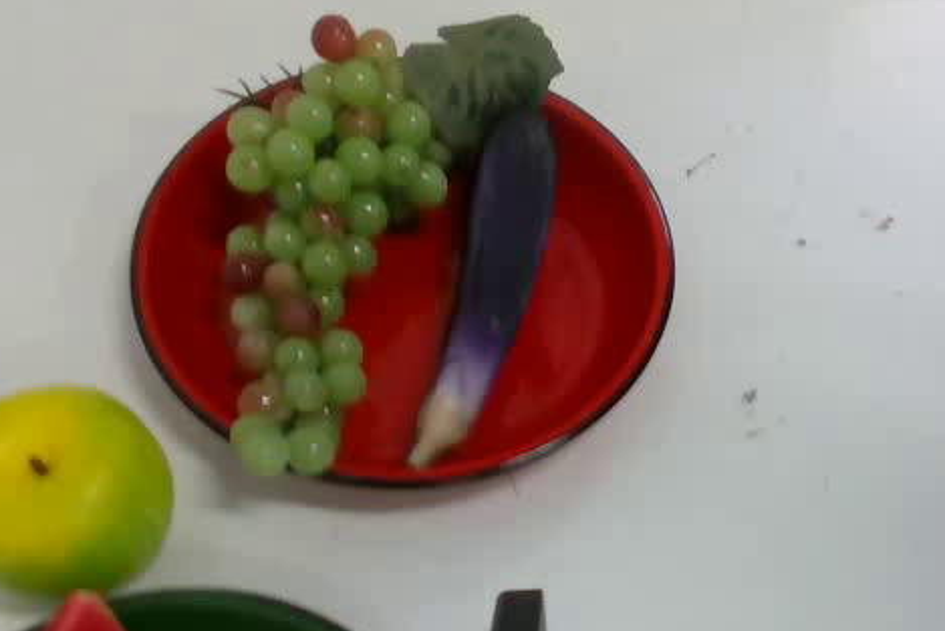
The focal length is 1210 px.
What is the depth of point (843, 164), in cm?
65.4
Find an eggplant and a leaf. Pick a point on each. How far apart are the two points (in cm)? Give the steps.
Eggplant: at (512, 208), depth ≈ 56.0 cm
Leaf: at (494, 67), depth ≈ 58.6 cm
Offset in the image plane ≈ 7.4 cm
Depth offset = 58.6 - 56.0 = 2.6 cm
Straight-line distance = √(offset in the image plane² + depth offset²) = √(7.4² + 2.6²) = 7.8 cm
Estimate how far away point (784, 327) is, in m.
0.60
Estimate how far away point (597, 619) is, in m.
0.52
